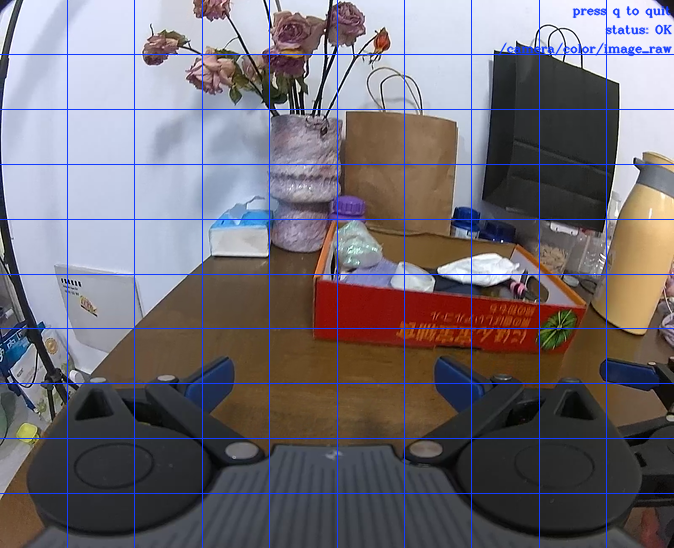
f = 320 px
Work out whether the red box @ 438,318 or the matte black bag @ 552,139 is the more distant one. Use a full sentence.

From the camera's viewpoint, the farther of the red box @ 438,318 and the matte black bag @ 552,139 is the matte black bag.

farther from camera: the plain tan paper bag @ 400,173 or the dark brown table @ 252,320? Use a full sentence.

In this photo, of the plain tan paper bag @ 400,173 and the dark brown table @ 252,320, the more distant one is the plain tan paper bag.

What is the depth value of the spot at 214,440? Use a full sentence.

The image puts the spot at 214,440 at a depth of 6.1 centimeters.

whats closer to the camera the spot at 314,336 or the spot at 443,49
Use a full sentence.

Comparing the spot at 314,336 and the spot at 443,49, the smaller distance from the camera belongs to the spot at 314,336.

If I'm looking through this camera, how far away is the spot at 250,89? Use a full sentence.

Measured from the camera, the spot at 250,89 is 42.2 centimeters away.

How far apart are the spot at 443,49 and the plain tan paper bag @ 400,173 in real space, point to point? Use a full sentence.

From the spot at 443,49 to the plain tan paper bag @ 400,173 it is 29.0 centimeters.

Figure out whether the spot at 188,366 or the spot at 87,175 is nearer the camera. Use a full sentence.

Comparing the spot at 87,175 with the spot at 188,366, the nearer to the camera is the spot at 188,366.

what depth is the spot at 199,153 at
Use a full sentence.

The spot at 199,153 sits 60.5 centimeters from the camera.

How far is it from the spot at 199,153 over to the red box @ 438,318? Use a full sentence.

A straight line from the spot at 199,153 to the red box @ 438,318 would be 59.3 centimeters long.

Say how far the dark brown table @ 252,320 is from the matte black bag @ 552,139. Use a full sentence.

Measured in 3D, the distance from the dark brown table @ 252,320 to the matte black bag @ 552,139 is 57.5 centimeters.

